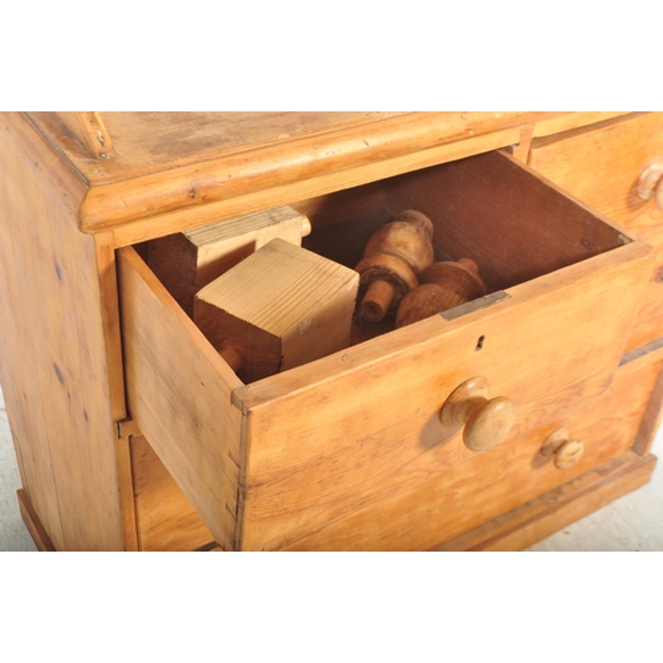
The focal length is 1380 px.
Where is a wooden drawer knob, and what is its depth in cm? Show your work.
Location: (478, 414)
Opposite edges: (452, 391), (504, 436)
Apparent size = √((504 - 452)² + (436 - 391)²) = 69 px
Physical size ≈ 5.3 cm
Depth = focal length · physical size / apparent size = 1380 · 5.3 / 69 = 106.0 cm
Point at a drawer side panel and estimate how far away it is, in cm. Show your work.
Location: (179, 397)
Opposite edges: (126, 248), (232, 545)
Apparent size = √((232 - 126)² + (545 - 248)²) = 315 px
Physical size ≈ 23.6 cm
Depth = focal length · physical size / apparent size = 1380 · 23.6 / 315 = 103.4 cm
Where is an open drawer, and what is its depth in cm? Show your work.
Location: (389, 375)
Opposite edges: (162, 459), (635, 240)
Apparent size = √((635 - 162)² + (459 - 240)²) = 521 px
Physical size ≈ 40.4 cm
Depth = focal length · physical size / apparent size = 1380 · 40.4 / 521 = 107.0 cm
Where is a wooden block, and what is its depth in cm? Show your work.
Location: (277, 309)
Opposite edges: (202, 330), (357, 288)
Apparent size = √((357 - 202)² + (330 - 288)²) = 161 px
Physical size ≈ 13.0 cm
Depth = focal length · physical size / apparent size = 1380 · 13.0 / 161 = 111.4 cm
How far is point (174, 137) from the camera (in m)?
1.086
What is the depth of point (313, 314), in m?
1.111
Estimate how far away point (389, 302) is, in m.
1.265
